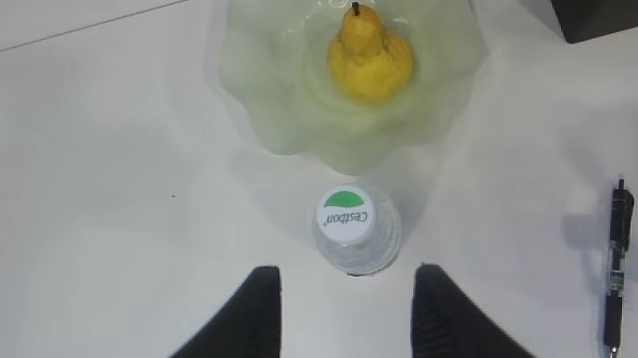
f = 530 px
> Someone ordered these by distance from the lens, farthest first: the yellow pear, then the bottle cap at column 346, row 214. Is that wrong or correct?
Correct
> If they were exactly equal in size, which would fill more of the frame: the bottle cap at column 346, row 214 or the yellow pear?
The bottle cap
